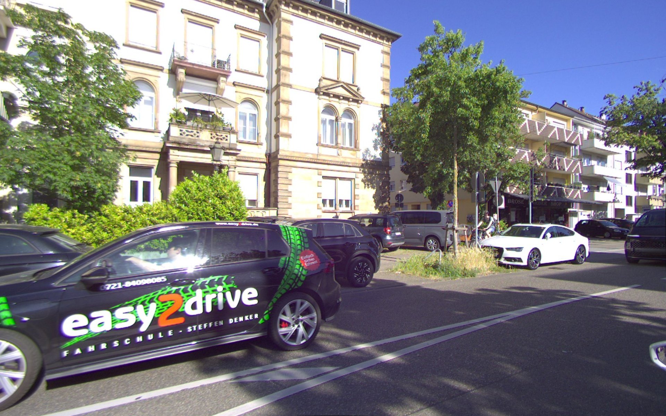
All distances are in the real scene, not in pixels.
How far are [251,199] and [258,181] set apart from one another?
1.19 meters

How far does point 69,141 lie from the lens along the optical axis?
31.9ft

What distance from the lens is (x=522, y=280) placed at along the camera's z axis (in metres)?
8.27

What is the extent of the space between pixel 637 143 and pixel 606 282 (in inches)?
845

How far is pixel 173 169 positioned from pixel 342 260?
45.1 ft

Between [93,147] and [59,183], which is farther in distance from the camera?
[93,147]

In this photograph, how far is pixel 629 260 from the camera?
12114 mm

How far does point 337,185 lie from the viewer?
810 inches

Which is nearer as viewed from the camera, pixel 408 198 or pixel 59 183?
pixel 59 183

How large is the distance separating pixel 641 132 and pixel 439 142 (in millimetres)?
21568

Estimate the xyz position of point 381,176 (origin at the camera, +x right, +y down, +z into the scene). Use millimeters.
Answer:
(2961, -2107, 21855)

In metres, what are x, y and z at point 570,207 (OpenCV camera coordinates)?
(24.45, -0.31, 35.63)

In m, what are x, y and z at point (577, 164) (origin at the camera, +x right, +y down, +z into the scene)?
(24.39, -4.45, 34.45)

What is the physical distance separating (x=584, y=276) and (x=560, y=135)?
29.8 meters

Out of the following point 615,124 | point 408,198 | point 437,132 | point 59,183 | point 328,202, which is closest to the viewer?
point 59,183

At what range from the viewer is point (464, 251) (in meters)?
10.3

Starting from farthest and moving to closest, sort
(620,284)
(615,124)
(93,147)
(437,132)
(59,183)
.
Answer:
(615,124) > (437,132) > (93,147) > (59,183) > (620,284)

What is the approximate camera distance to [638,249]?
38.9ft

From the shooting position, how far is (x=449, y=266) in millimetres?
9467

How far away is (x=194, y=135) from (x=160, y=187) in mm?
3135

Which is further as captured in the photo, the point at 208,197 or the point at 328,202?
the point at 328,202

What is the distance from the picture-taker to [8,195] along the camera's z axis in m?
12.9

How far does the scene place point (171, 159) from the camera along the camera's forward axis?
1547 cm
